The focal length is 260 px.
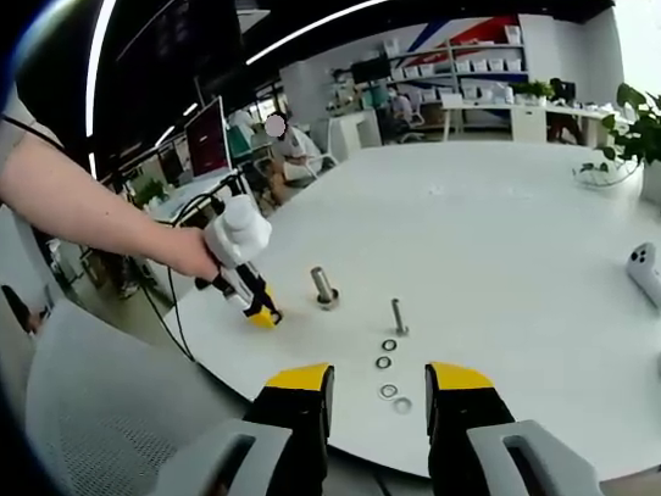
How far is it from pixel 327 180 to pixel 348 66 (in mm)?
5356

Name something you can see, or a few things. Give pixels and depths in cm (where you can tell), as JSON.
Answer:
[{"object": "stud", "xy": [323, 285], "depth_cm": 37.6}, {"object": "potted plant", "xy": [660, 137]}]

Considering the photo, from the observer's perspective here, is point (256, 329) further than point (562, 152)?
No

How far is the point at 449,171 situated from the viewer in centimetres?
71.9

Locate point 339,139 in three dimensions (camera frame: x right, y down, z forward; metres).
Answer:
(0.095, -1.533, 3.433)

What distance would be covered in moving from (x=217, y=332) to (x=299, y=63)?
6.082 metres

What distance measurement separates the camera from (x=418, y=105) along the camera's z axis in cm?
437.7

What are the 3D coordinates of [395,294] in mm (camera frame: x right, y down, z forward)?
(97, 69, 373)

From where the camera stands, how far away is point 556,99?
1883mm

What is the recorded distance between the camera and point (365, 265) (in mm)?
456

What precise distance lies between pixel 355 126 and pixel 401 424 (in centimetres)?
394.8

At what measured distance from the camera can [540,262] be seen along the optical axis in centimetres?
31.0

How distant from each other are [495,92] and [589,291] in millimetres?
3260

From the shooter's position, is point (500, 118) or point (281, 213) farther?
point (500, 118)

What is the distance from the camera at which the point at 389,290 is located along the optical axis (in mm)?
385

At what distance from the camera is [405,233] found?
501 mm

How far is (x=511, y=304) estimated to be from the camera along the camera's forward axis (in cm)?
27.8

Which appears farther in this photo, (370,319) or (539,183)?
(539,183)
